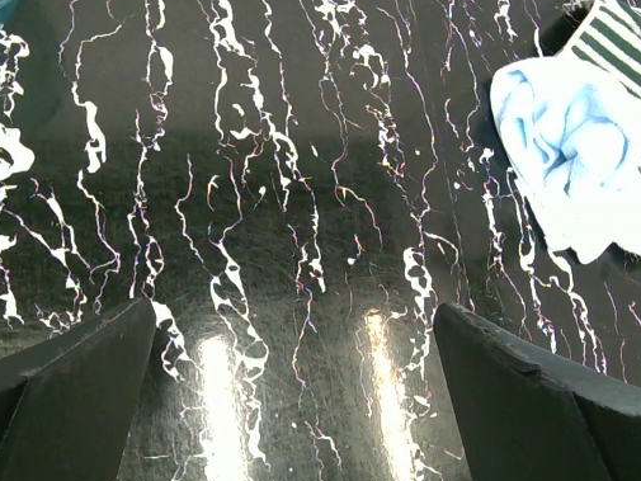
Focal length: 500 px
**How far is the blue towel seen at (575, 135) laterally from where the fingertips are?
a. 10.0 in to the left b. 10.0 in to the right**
b.

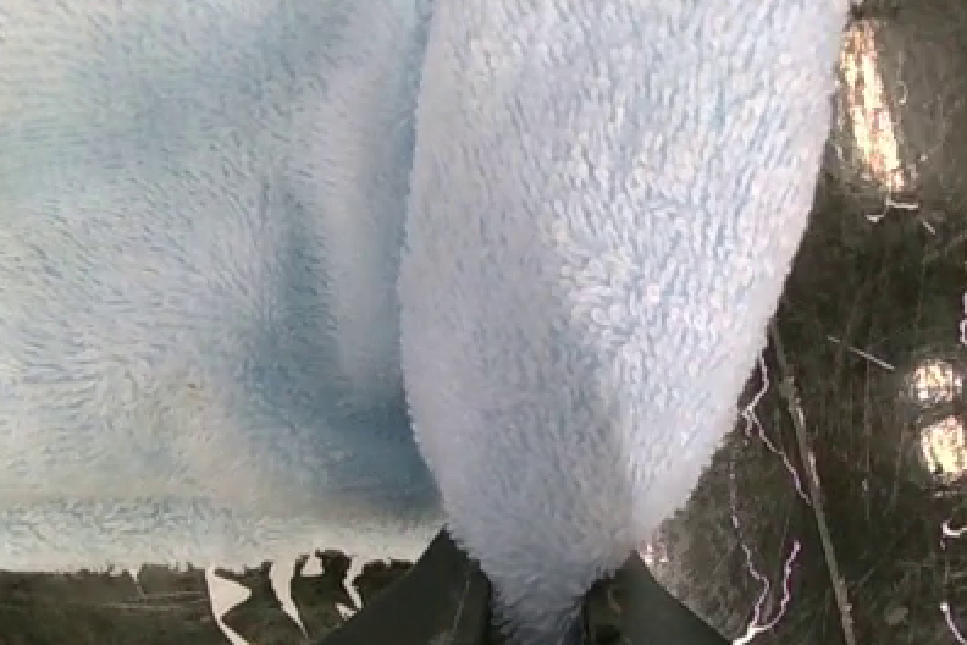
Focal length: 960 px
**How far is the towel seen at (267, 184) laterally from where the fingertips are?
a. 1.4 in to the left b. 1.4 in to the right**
a.

